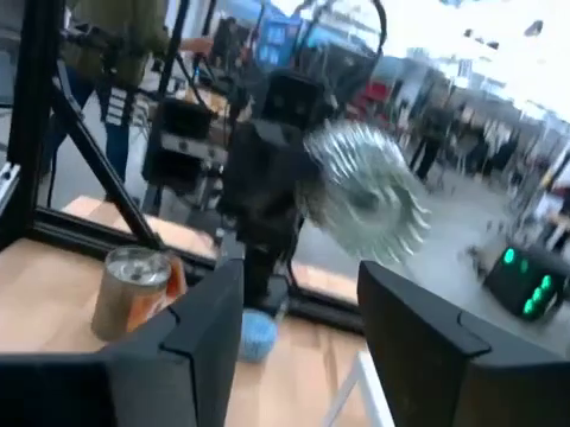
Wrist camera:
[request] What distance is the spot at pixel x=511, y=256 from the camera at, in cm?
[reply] About 339.5 cm.
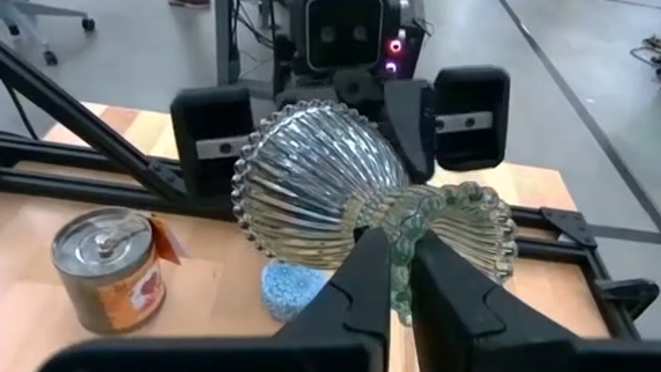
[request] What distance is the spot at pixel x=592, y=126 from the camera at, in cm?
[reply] About 242.9 cm.
